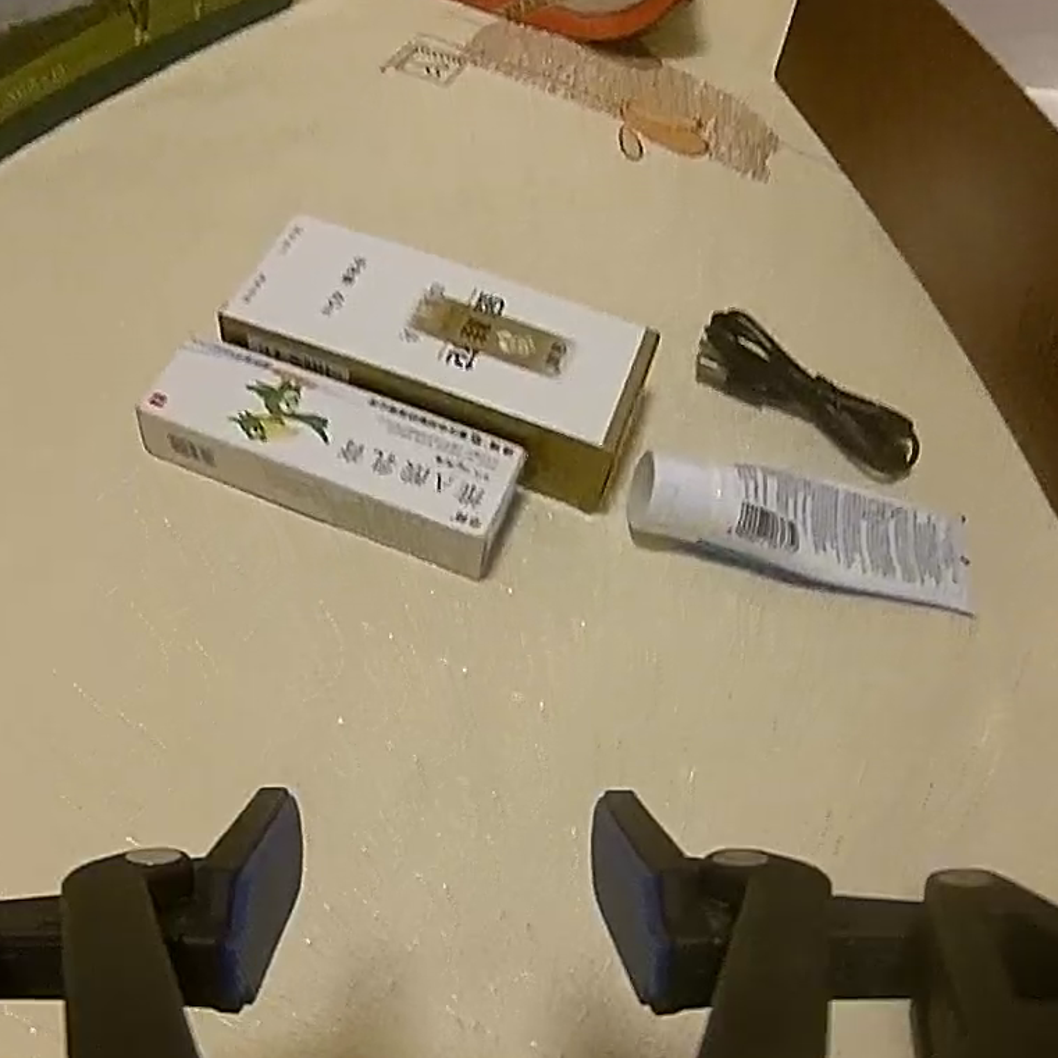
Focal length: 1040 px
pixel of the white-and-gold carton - [440, 352]
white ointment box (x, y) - [335, 463]
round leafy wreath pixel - can't see any round leafy wreath
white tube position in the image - [808, 519]
